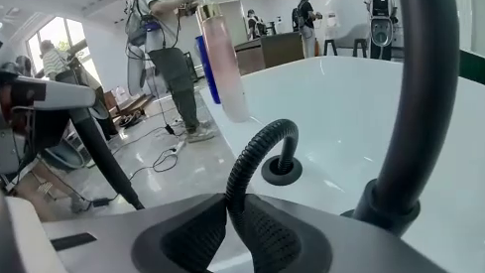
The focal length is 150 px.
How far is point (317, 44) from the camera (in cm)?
359.3
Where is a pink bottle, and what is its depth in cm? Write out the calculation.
Location: (221, 55)
Edge pixels: (210, 66), (236, 59)
Apparent span = √((236 − 210)² + (66 − 59)²) = 27 px
True span ≈ 4.7 cm
Depth = focal length × true span ÷ apparent span = 150 × 4.7 ÷ 27 = 26.1 cm
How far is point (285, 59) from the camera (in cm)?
137.5
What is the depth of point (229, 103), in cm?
27.7
